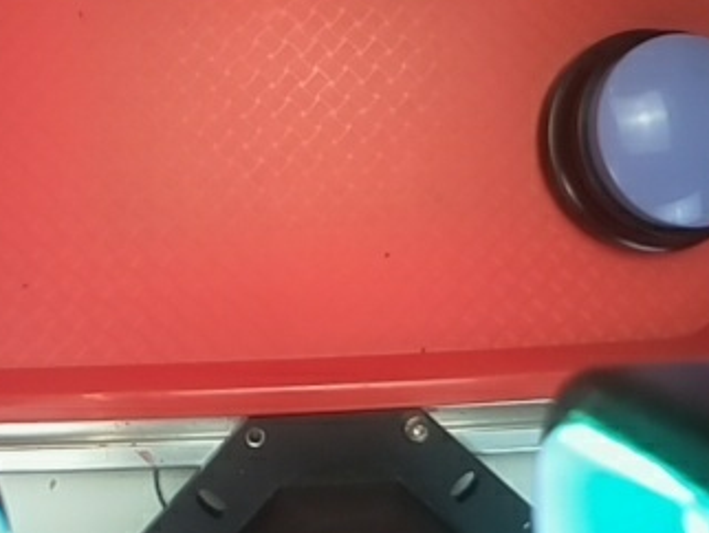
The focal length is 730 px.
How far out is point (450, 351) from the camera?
298mm

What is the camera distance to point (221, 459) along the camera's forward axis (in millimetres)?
274

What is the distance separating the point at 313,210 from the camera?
0.29 m

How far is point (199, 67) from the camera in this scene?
0.933 ft

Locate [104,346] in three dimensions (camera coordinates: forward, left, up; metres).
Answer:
(0.281, 0.098, -0.032)

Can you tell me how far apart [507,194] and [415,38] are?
0.243ft

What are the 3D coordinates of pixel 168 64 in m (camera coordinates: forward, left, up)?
(0.283, 0.074, 0.081)

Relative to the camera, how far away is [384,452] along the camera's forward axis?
0.28 metres

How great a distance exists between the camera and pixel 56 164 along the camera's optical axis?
278 millimetres

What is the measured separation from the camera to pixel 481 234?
0.981 feet

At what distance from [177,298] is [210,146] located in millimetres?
62

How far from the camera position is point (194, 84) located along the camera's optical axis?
28.4cm

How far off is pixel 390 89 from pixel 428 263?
7.2 centimetres

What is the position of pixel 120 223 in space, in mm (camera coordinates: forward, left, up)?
(281, 92, 17)

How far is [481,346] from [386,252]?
0.05m

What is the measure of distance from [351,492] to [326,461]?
0.61 inches

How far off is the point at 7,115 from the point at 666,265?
27.5 cm

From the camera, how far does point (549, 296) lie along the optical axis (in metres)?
0.30
